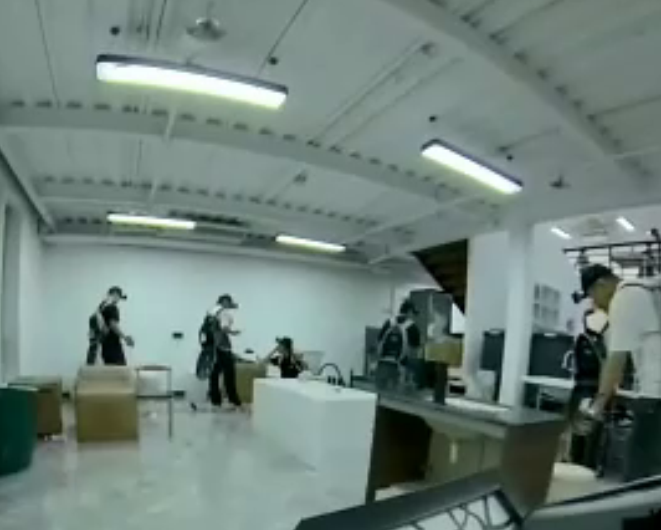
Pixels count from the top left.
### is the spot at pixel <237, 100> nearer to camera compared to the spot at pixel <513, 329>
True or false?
true

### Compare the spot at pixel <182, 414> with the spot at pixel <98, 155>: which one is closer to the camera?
the spot at pixel <98, 155>

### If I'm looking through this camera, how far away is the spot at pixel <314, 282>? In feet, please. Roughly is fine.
19 feet

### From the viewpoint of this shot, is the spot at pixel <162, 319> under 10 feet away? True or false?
false

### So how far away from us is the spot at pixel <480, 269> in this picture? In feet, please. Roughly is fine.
18 feet

